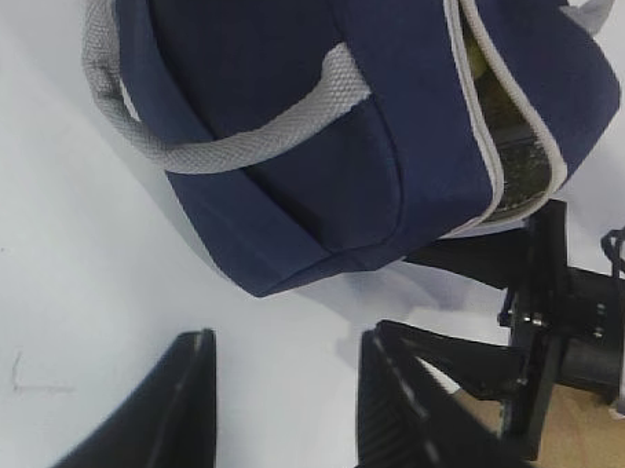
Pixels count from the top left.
Question: How far left or right should I steer the arm to line up with the grey webbing handle at pixel column 342, row 87 in centimetres? No need to be exact. Return JSON. Count left as positive.
Answer: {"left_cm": -2}

Question: Depth to the grey webbing handle at pixel column 342, row 87, please. Use centimetres. No need to be exact. Return JSON.
Answer: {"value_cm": 22}

